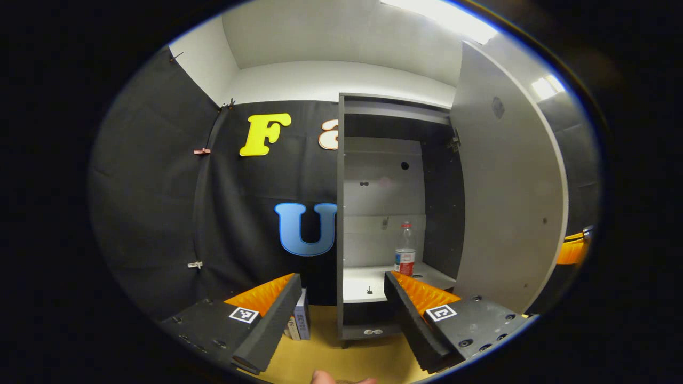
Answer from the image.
[INFO] the bottle at column 405, row 256 depth estimate: 452mm
[INFO] the bottle at column 405, row 256 distance from the cabinet shelf at column 363, row 282: 161mm
[INFO] estimated 3D distance, the point at column 376, row 103 to the point at column 384, row 137: 240mm
[INFO] the point at column 370, row 65 compared to the point at column 461, row 213, nearer: the point at column 461, row 213
[INFO] estimated depth of the point at column 376, row 103: 439mm
[INFO] depth reading for the cabinet shelf at column 363, row 282: 462mm
